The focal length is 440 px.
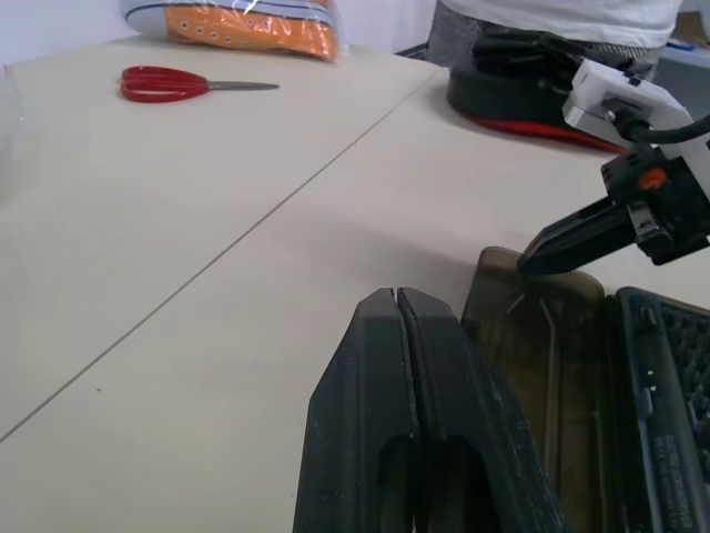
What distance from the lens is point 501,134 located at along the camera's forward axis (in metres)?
0.49

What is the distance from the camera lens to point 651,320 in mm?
248

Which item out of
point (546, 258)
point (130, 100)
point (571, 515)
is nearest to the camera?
point (571, 515)

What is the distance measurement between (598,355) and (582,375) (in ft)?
0.07

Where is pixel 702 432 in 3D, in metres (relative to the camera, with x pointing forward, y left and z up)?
(0.199, -0.161, -0.074)

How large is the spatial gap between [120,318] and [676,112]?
299 mm

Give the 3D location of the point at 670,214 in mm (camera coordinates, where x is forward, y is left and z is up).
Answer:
(211, -155, 28)

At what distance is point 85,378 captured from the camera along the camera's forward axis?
0.20m

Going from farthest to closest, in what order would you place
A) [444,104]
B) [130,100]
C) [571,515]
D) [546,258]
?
[444,104]
[130,100]
[546,258]
[571,515]

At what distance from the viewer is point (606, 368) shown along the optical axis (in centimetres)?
23.4

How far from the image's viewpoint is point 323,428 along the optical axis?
2.41 inches

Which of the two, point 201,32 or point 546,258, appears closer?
point 546,258

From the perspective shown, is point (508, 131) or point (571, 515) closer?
point (571, 515)

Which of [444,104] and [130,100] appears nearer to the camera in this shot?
[130,100]

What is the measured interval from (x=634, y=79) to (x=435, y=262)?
5.73 inches

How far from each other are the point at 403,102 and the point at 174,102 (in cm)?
26.4

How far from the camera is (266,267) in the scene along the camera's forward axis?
0.27 m

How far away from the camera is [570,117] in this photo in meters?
0.22

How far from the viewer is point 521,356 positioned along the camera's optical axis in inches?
9.13

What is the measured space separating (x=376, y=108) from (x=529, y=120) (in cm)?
17.3

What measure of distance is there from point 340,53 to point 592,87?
519mm

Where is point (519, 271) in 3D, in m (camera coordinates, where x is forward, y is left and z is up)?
(0.278, -0.105, 0.000)

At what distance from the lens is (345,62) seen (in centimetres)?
63.7
